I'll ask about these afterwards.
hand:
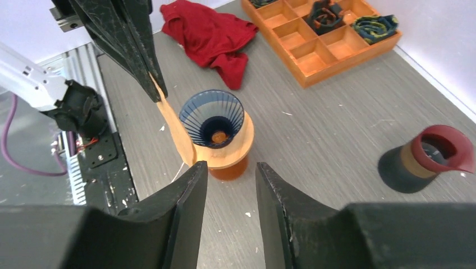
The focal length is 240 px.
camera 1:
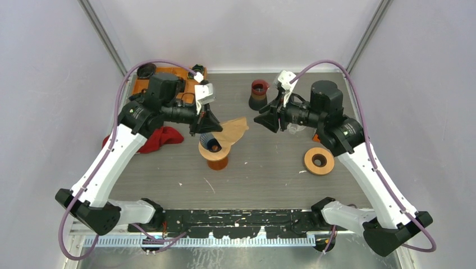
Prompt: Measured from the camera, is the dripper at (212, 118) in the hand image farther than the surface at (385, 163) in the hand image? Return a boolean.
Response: False

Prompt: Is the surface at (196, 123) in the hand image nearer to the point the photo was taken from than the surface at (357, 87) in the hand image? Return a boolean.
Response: True

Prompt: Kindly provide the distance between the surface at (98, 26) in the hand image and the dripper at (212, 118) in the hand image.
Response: 9.9 inches

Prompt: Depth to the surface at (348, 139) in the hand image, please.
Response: 20.3 inches

